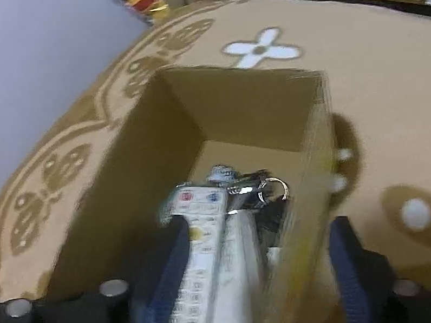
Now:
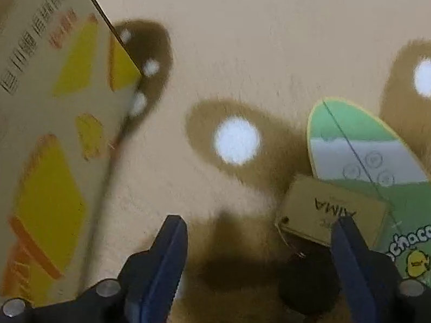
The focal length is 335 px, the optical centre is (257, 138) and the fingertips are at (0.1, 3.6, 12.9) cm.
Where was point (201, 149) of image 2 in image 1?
[393, 219]
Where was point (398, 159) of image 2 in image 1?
out of view
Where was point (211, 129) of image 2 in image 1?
[399, 205]
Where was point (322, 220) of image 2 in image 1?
out of view
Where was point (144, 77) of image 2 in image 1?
[339, 161]
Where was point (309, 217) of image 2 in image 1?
out of view
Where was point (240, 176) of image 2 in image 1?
[420, 238]
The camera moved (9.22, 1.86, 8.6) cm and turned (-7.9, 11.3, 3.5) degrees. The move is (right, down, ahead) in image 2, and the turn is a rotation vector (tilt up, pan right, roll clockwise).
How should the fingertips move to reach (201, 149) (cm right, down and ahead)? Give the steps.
Same point in image 1: (393, 219)
Lens distortion: too large to triangulate
Depth ≈ 18.5 cm
Right of the camera = (x - centre x) * depth / focal length = (201 - 257) * 18.5 / 335 = -3.1 cm
Down from the camera = (y - centre y) * depth / focal length = (149 - 138) * 18.5 / 335 = 0.6 cm
Offset = (right, down, depth) - fingertips = (-3.1, 0.6, 18.5) - (0.1, 3.6, 12.9) = (-3.2, -3.0, 5.6) cm
Would the fingertips close on that exact spot? no
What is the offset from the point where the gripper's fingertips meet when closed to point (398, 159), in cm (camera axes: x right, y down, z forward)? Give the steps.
Same point in image 1: out of view, so can't triangulate
Depth ≈ 15.6 cm
Right of the camera ≈ 7.0 cm
Down from the camera ≈ 1.1 cm
Offset = (right, down, depth) - fingertips = (7.0, 1.1, 15.6) - (0.1, 3.6, 12.9) = (6.9, -2.5, 2.7) cm
Would the fingertips close on that exact spot? no
